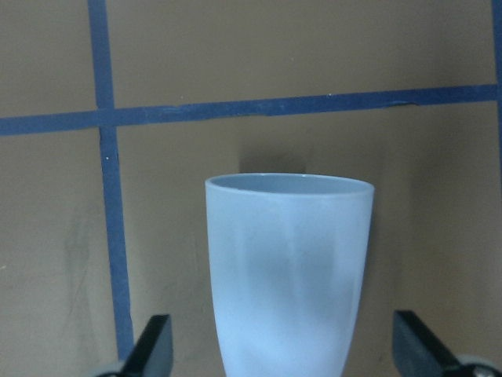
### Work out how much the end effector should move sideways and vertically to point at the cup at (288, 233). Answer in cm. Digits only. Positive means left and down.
-0.3, -3.9

